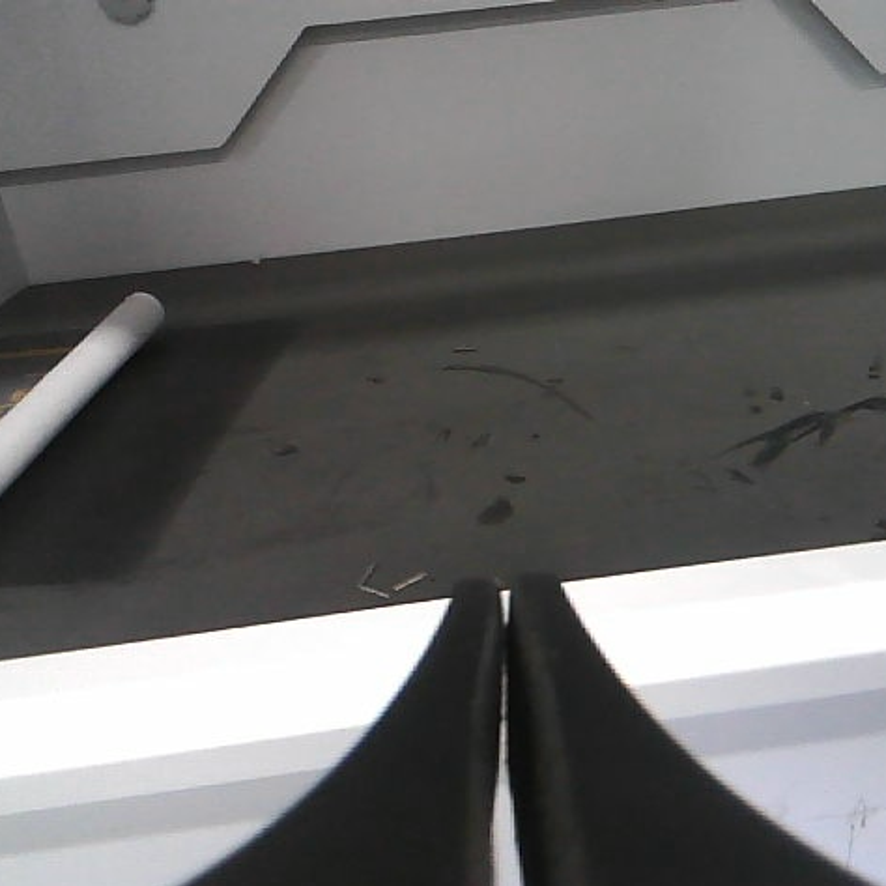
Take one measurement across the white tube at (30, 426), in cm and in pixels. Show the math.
Actual span ~ 2.9 cm
Opposite edges: (12, 409), (47, 442)
Apparent span = sqrt((47 - 12)**2 + (442 - 409)**2) = 48 px
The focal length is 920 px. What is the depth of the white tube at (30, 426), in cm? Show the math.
Distance from the camera = focal length * actual span / apparent span = 920 * 2.9 / 48 = 55.6 cm
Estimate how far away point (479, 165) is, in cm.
103.3
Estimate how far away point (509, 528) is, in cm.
47.6
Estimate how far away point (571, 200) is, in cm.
106.0
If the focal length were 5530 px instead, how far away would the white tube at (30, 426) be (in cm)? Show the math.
Distance from the camera = focal length * actual span / apparent span = 5530 * 2.9 / 48 = 334.1 cm
